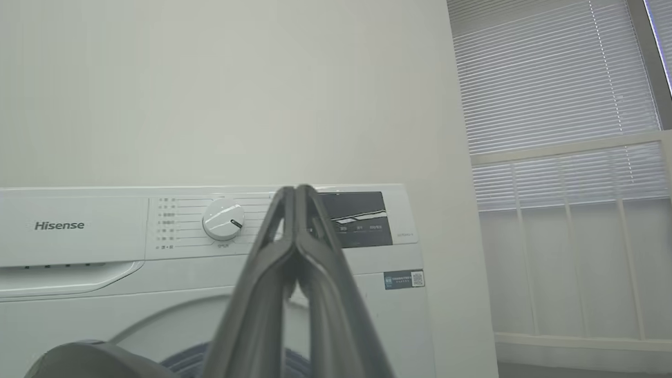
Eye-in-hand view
- Can you measure the washing machine at (77,229) to point (219,229)? Tell me briefly.
- About 17 centimeters.
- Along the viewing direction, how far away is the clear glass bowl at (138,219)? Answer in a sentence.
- The camera can't see the clear glass bowl from here.
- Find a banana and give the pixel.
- I can't find the banana in this picture.
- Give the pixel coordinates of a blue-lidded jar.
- This image doesn't seem to have a blue-lidded jar in it.
